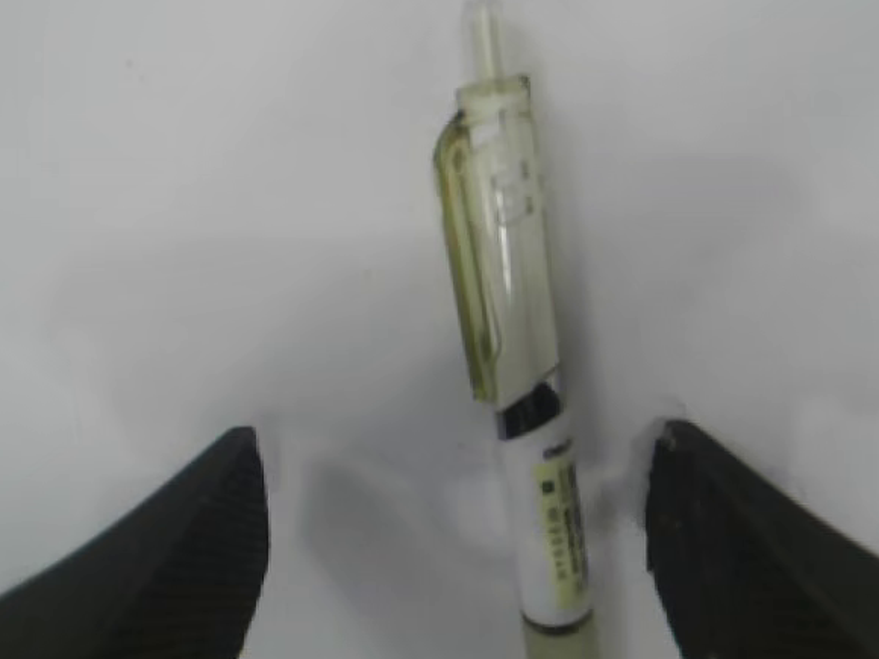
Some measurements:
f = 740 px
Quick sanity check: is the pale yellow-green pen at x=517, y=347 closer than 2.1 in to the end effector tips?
yes
